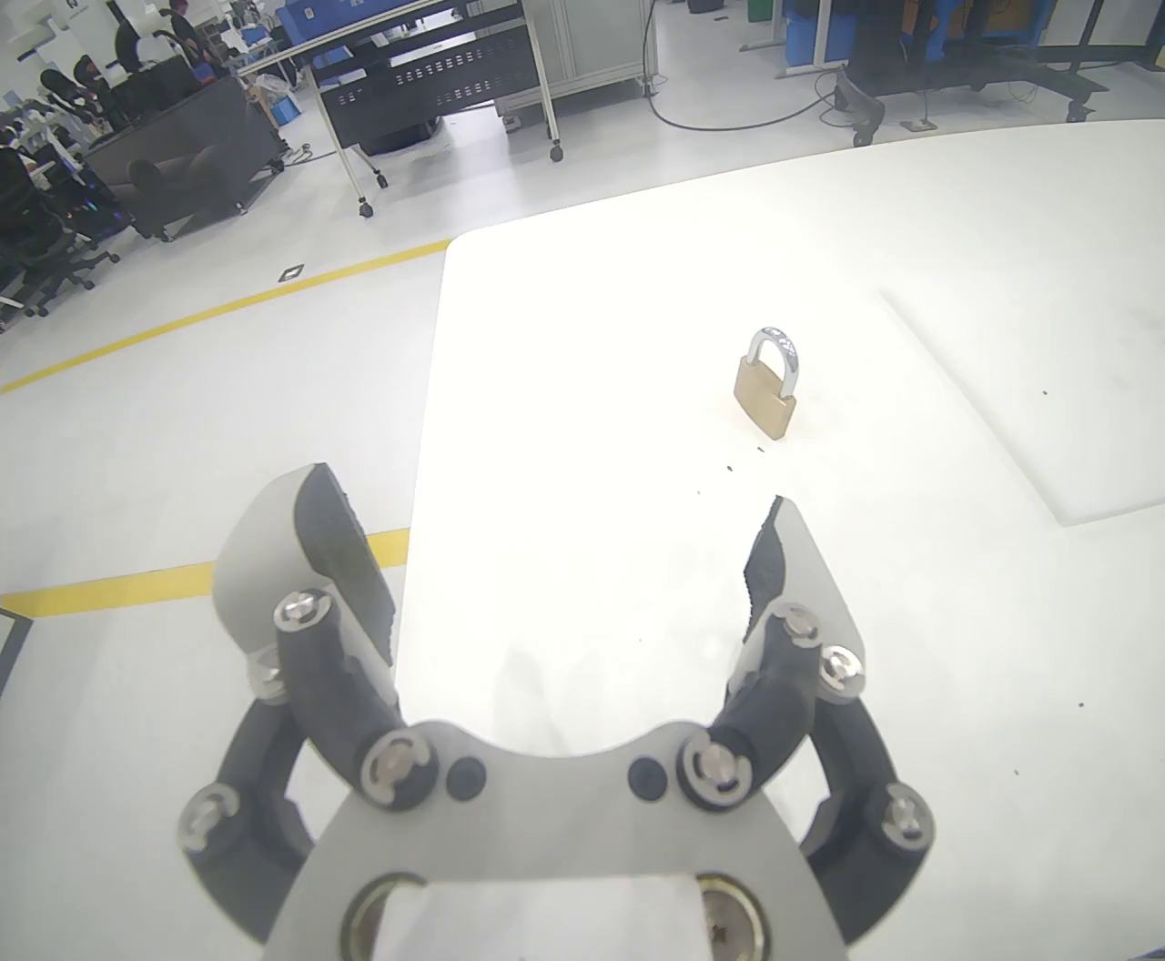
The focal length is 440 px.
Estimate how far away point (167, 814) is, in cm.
84.3
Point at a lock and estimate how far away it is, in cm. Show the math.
Position in the image: (768, 388)
Opposite edges: (758, 426), (779, 330)
Size in pixels = √((779 − 758)² + (426 − 330)²) = 98 px
Real size ≈ 6.0 cm
Depth = focal length × real size / size in pixels = 440 × 6.0 / 98 = 26.9 cm
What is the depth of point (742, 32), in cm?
297.3
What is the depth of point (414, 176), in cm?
263.4
